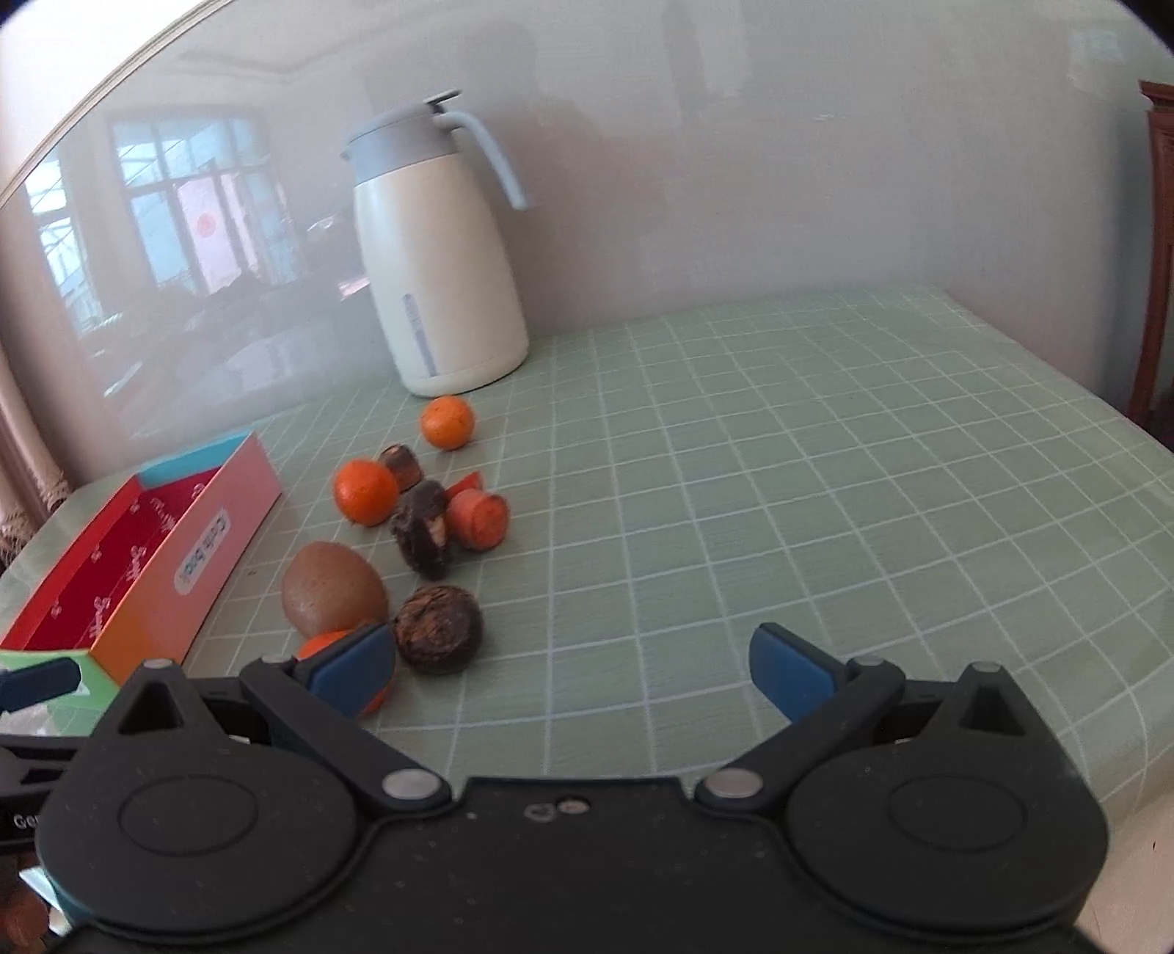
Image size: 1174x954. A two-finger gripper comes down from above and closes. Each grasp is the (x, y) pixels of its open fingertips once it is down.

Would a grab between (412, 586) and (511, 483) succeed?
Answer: Yes

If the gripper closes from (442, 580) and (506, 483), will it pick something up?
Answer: Yes

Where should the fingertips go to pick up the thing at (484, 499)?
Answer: [[384, 576], [511, 492]]

